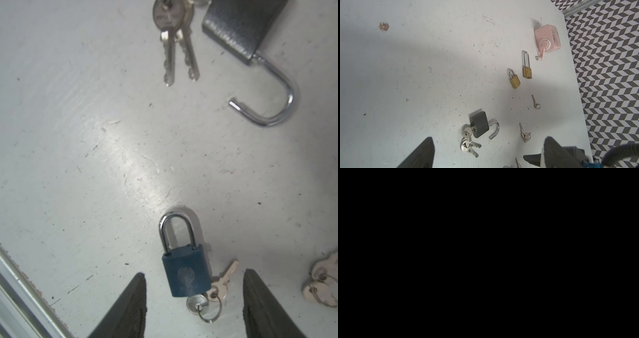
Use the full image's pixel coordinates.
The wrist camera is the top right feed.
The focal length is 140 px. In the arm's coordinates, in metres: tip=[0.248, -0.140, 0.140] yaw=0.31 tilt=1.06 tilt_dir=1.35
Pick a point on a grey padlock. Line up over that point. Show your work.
Grey padlock: pixel (479, 123)
Where the gripper would land: (421, 136)
Offset right in the picture ≈ 0.089 m
Offset up in the picture ≈ 0.013 m
Picture right, in the arm's axes = (cos(yaw), sin(yaw)) = (cos(0.31), sin(0.31)) = (0.952, 0.305)
Picture up, in the arm's axes = (-sin(yaw), cos(yaw)) = (-0.305, 0.952)
Move = offset right * picture right + offset up * picture up = 0.089 * (0.952, 0.305) + 0.013 * (-0.305, 0.952) = (0.081, 0.040) m
Goal = tip + move = (0.248, -0.140) + (0.081, 0.040) = (0.329, -0.100) m
Distance to move = sqrt(0.081^2 + 0.040^2) = 0.090 m
Lined up already (within 0.02 m)? 0.090 >= 0.02, so no
